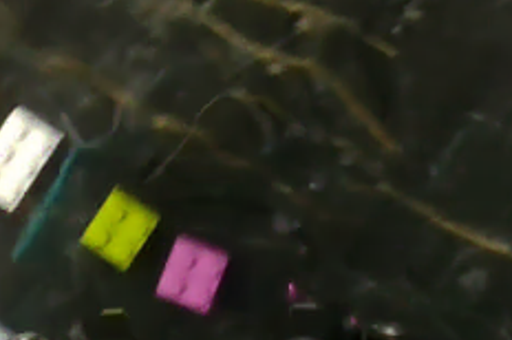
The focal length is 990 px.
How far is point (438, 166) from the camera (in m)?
0.30
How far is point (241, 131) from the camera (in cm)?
29.5
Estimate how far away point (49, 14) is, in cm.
29.3
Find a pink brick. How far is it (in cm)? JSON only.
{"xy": [197, 266], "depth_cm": 28.8}
